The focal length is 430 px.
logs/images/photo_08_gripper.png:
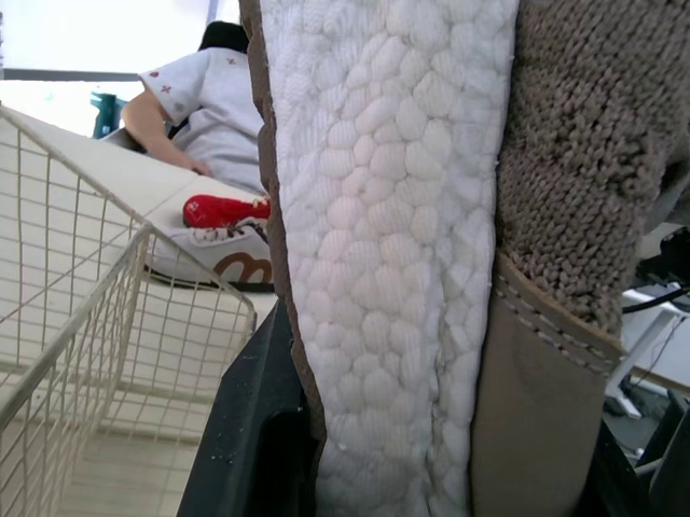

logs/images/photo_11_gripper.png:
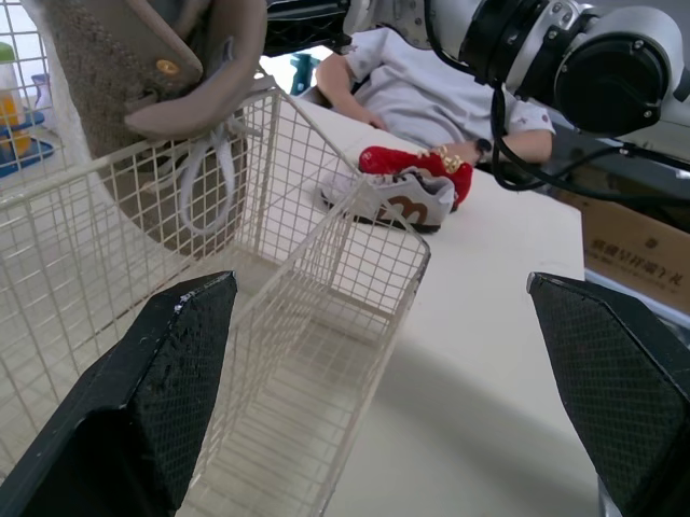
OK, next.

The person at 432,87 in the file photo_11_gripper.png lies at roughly 41.4 in from the camera.
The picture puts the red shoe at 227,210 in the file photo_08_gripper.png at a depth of 20.6 in.
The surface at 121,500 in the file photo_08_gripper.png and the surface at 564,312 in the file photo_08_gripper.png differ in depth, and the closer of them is the surface at 564,312 in the file photo_08_gripper.png.
